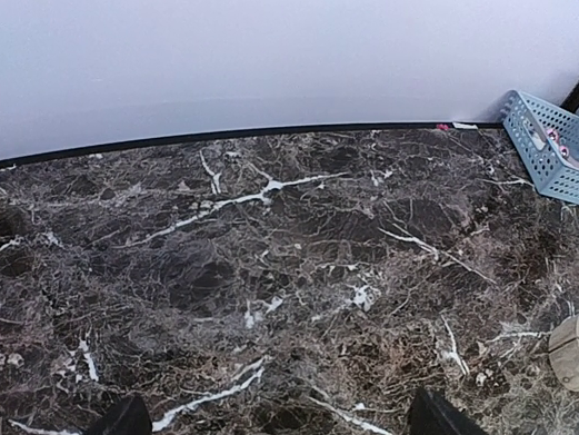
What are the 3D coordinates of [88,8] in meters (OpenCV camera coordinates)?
(-0.200, -0.211, 0.306)

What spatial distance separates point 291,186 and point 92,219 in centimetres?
22.7

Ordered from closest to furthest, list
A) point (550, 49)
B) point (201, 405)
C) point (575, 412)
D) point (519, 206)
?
point (201, 405) < point (575, 412) < point (519, 206) < point (550, 49)

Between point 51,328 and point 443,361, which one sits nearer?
point 51,328

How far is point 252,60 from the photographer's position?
17.14 inches

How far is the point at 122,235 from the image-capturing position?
357 mm

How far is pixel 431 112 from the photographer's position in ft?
2.057

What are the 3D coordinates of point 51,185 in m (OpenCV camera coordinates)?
(-0.267, -0.036, 0.370)

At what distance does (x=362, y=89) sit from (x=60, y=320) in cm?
48.6

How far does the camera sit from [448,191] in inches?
19.99

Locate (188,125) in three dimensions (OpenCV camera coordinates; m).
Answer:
(-0.132, -0.121, 0.477)

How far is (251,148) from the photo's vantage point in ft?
1.544

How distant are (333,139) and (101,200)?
12.26 inches

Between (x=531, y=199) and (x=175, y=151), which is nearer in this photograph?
(x=175, y=151)

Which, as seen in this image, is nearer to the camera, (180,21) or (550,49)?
(180,21)

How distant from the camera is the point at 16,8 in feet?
0.882

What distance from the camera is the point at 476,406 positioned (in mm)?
323

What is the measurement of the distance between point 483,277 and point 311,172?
25.2cm

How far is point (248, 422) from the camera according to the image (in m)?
0.279

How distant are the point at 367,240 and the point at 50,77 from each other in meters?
0.403

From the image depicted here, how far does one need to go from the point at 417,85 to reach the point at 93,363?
1.882ft

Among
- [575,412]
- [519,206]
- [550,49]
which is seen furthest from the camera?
[550,49]

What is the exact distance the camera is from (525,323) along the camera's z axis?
399 mm
